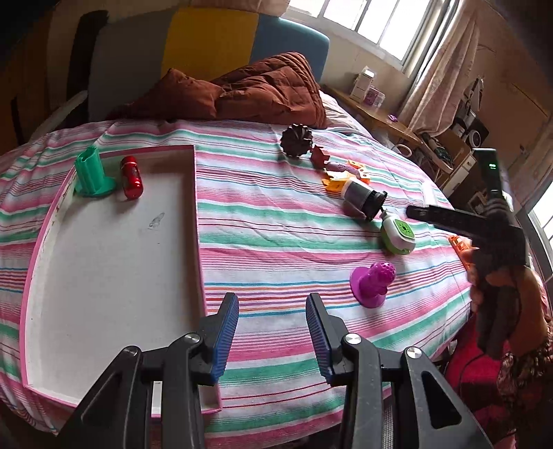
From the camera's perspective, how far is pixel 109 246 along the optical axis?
0.566 feet

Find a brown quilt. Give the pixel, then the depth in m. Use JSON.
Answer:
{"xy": [242, 89], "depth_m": 0.391}

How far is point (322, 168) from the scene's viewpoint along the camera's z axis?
38.5 cm

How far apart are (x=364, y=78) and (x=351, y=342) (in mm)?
1308

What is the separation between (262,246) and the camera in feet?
0.755

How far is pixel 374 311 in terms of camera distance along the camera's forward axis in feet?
0.715

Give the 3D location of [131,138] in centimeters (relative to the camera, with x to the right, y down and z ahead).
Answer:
(-25.3, -18.6, 28.9)

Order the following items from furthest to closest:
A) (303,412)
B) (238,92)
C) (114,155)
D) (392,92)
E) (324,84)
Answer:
(392,92)
(324,84)
(238,92)
(114,155)
(303,412)

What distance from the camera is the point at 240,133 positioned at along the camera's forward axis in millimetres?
375

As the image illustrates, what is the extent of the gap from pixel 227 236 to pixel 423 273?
315mm

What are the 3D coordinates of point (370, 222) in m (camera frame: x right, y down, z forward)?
(0.162, -0.031, 0.321)

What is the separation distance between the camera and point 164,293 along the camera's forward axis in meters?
0.166

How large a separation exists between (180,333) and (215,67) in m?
0.973

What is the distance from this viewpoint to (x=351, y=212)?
32.3cm

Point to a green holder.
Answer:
(92, 172)

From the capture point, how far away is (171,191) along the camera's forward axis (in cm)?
23.5

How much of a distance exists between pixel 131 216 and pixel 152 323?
0.411ft

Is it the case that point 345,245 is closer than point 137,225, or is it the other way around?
point 137,225

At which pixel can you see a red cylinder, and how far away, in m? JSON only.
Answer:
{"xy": [131, 177], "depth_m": 0.204}

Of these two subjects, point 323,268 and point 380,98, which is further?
point 380,98
